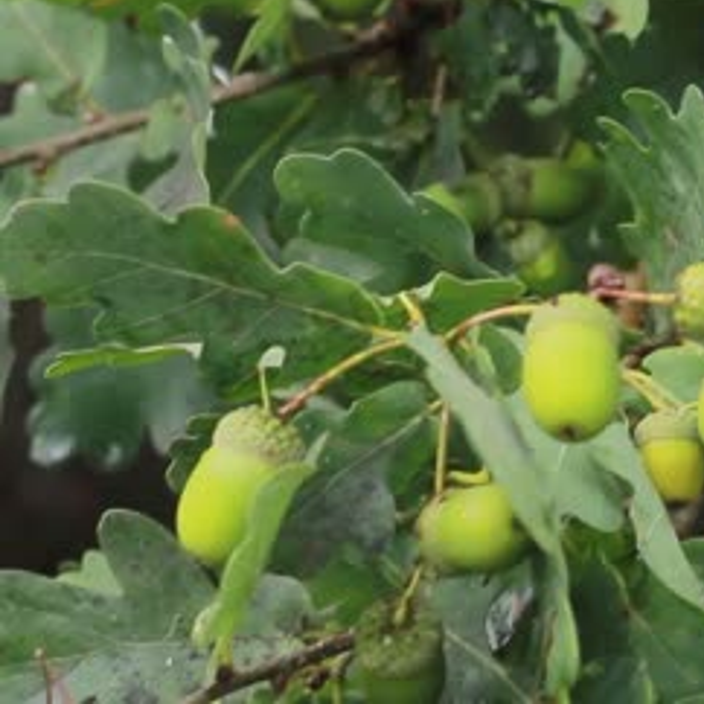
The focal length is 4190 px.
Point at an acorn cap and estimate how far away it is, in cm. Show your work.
Position in the image: (574, 315)
Opposite edges: (530, 315), (618, 318)
Size in the image = √((618 - 530)² + (318 - 315)²) = 88 px
Actual size ≈ 1.5 cm
Depth = focal length × actual size / size in the image = 4190 × 1.5 / 88 = 71.4 cm
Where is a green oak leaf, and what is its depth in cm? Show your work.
Position in the image: (519, 490)
Opposite edges: (423, 330), (580, 673)
Size in the image = √((580 - 423)² + (673 - 330)²) = 377 px
Actual size ≈ 6.2 cm
Depth = focal length × actual size / size in the image = 4190 × 6.2 / 377 = 68.9 cm
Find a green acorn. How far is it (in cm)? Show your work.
Position in the image: (231, 481)
Opposite edges: (190, 551), (272, 414)
Size in the image = √((272 - 190)² + (551 - 414)²) = 160 px
Actual size ≈ 2.7 cm
Depth = focal length × actual size / size in the image = 4190 × 2.7 / 160 = 70.7 cm
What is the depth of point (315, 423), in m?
0.750
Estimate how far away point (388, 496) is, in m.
0.754
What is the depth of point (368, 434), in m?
0.749
